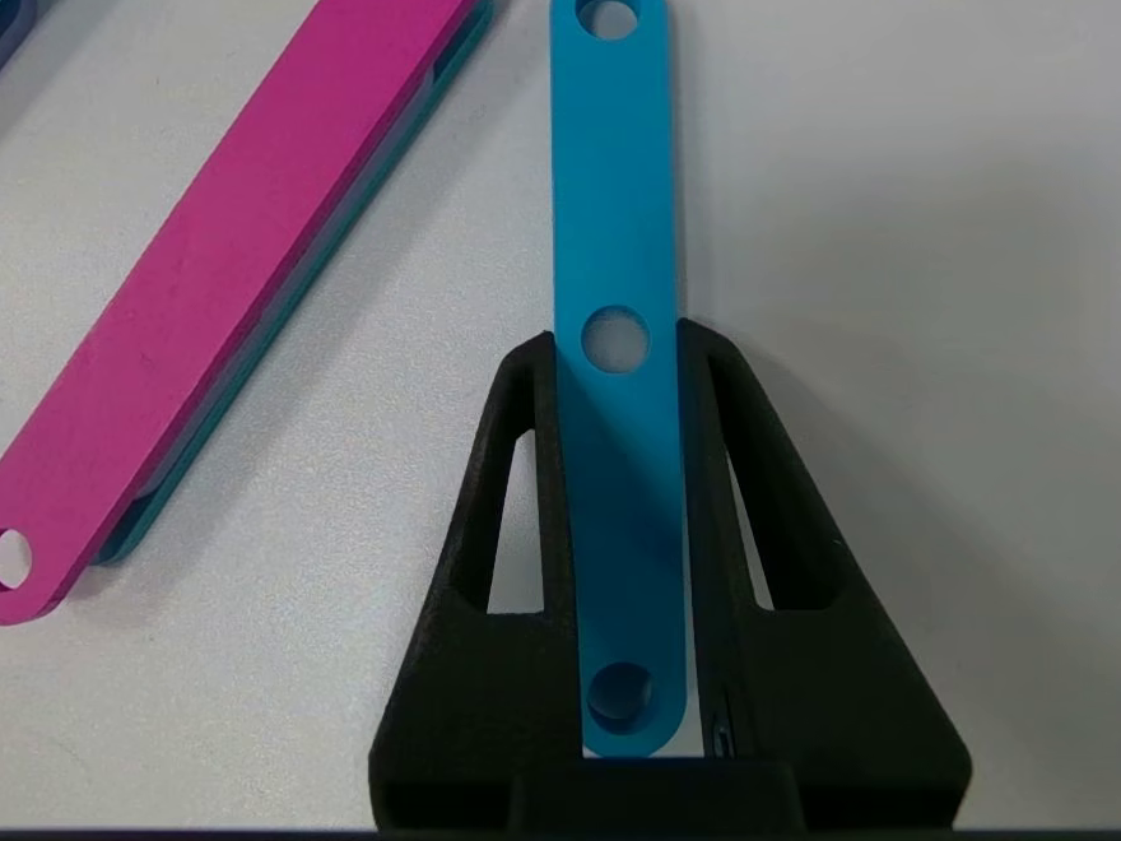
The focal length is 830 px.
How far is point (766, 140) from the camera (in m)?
0.130
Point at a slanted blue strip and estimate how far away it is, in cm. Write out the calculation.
Location: (610, 74)
Edges: (556, 358), (675, 354)
Size in pixels = √((675 − 556)² + (358 − 354)²) = 119 px
True size ≈ 1.7 cm
Distance from the camera = focal length × true size / size in pixels = 830 × 1.7 / 119 = 11.9 cm
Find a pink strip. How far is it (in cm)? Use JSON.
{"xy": [326, 103], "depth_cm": 12.4}
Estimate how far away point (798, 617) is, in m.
0.084
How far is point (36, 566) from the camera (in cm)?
12.2
